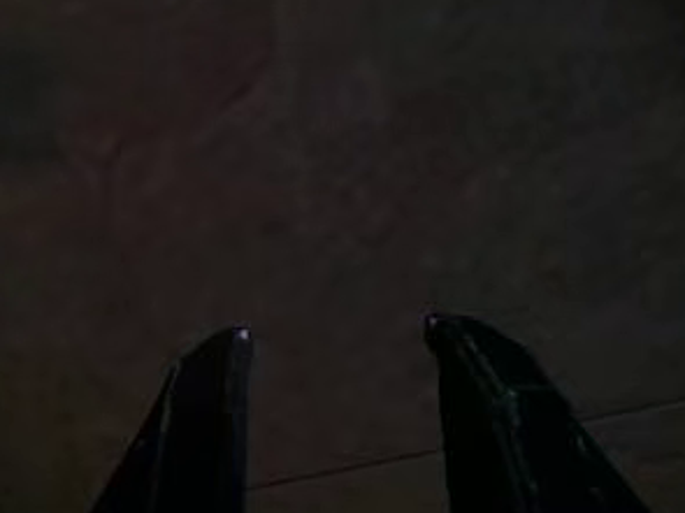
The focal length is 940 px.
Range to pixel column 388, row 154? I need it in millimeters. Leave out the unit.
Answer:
307
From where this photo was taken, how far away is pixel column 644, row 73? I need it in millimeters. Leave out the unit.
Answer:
275
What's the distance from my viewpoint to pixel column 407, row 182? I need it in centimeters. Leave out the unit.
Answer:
31.1
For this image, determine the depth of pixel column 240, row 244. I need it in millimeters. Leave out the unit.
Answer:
340
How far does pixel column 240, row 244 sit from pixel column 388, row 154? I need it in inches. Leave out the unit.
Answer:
2.7
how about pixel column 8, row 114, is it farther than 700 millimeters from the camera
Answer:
No
